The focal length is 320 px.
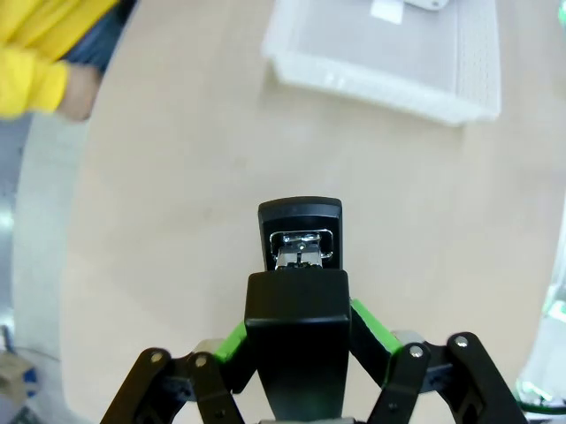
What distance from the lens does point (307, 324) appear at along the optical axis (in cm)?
9.5

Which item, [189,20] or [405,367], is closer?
[405,367]

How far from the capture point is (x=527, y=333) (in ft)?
1.008

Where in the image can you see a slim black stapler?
(299, 264)

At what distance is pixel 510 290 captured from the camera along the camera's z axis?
0.308 metres

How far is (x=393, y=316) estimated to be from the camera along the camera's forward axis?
1.032 ft

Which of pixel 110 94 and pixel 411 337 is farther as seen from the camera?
pixel 110 94

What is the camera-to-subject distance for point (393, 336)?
0.108m

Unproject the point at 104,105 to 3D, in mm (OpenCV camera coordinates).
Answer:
(-209, -130, 320)

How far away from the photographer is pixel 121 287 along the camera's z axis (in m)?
0.323

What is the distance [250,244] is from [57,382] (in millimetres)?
1732

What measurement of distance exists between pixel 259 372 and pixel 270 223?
0.188 ft

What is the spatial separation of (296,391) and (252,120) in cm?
26.5

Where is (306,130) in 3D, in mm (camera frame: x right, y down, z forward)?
(23, -87, 314)

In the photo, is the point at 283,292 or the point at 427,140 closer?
the point at 283,292

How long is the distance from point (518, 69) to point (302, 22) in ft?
0.936

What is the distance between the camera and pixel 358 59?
0.310m

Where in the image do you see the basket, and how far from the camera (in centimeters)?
(389, 84), 24.0 centimeters

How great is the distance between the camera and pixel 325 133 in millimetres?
313
